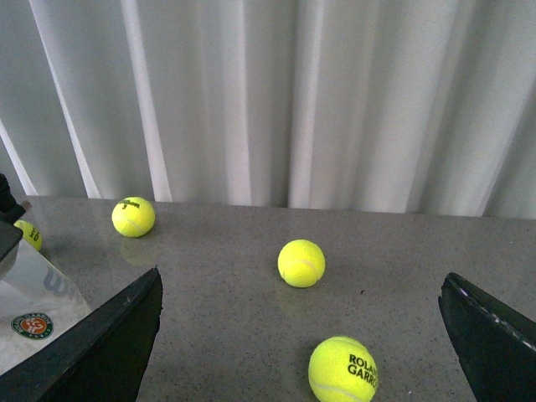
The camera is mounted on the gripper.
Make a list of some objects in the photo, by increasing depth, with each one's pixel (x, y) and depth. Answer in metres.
1. yellow tennis ball: [341, 368], 0.306 m
2. yellow tennis ball: [301, 262], 0.455 m
3. yellow tennis ball: [31, 234], 0.508 m
4. yellow tennis ball: [135, 216], 0.550 m

